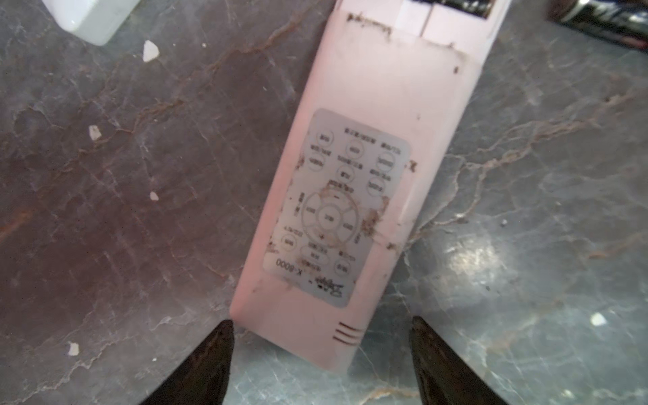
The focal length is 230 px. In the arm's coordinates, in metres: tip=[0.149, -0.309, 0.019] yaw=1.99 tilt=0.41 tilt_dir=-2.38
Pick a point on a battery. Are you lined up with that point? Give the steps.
Battery: pixel (584, 17)
Spot straight below the gripper: (319, 333)
Error right in the image ≈ 0.091 m
Error up in the image ≈ 0.111 m
Image right, in the arm's axes = (cos(yaw), sin(yaw)) = (cos(1.99), sin(1.99)) = (-0.407, 0.913)
Image up, in the arm's axes = (-sin(yaw), cos(yaw)) = (-0.913, -0.407)
Move = error right × image right + error up × image up = 0.091 × (-0.407, 0.913) + 0.111 × (-0.913, -0.407) = (-0.138, 0.038) m
Goal = tip + move = (0.149, -0.309) + (-0.138, 0.038) = (0.011, -0.271) m
Distance to move = √((-0.138)² + 0.038²) = 0.143 m
Lined up (within 0.02 m)? 0.143 ≥ 0.02, so no
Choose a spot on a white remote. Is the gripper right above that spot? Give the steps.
White remote: pixel (401, 54)
Spot straight below the gripper: (319, 333)
Error right in the image ≈ 0.029 m
Error up in the image ≈ 0.099 m
Image right, in the arm's axes = (cos(yaw), sin(yaw)) = (cos(1.99), sin(1.99)) = (-0.407, 0.913)
Image up, in the arm's axes = (-sin(yaw), cos(yaw)) = (-0.913, -0.407)
Move = error right × image right + error up × image up = 0.029 × (-0.407, 0.913) + 0.099 × (-0.913, -0.407) = (-0.102, -0.014) m
Goal = tip + move = (0.149, -0.309) + (-0.102, -0.014) = (0.047, -0.323) m
Distance to move = √((-0.102)² + (-0.014)²) = 0.103 m
Lined up (within 0.02 m)? 0.103 ≥ 0.02, so no
